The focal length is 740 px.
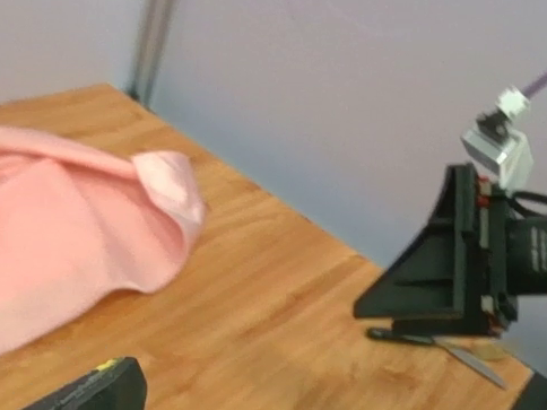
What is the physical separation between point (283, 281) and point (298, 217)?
0.469ft

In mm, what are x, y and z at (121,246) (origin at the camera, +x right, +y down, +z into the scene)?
(-154, 45, 776)

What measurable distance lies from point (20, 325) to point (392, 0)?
55.5 cm

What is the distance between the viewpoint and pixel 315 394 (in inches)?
27.15

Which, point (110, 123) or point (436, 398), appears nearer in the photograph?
point (436, 398)

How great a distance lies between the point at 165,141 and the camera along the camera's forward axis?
983mm

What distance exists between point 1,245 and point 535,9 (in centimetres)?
60.0

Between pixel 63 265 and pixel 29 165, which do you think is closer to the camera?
pixel 63 265

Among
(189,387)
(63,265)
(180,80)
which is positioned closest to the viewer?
(189,387)

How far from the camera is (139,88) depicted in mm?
1133

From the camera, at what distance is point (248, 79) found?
1.041 metres

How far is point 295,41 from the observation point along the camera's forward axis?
0.980 meters

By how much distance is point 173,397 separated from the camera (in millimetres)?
636

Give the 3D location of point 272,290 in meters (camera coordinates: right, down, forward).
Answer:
(0.001, 0.095, 0.800)

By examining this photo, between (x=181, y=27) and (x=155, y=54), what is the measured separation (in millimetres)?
60

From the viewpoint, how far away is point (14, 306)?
0.665 m

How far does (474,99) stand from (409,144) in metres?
0.102

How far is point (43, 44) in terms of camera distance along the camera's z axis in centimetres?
96.3

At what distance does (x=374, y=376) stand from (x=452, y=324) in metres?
0.247

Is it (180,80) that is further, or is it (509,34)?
(180,80)

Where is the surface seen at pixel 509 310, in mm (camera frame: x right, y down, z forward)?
(160, 71, 480)

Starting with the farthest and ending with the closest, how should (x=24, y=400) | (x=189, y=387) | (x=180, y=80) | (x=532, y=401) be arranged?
(x=180, y=80) → (x=532, y=401) → (x=189, y=387) → (x=24, y=400)

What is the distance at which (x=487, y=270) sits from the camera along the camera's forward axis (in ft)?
1.550
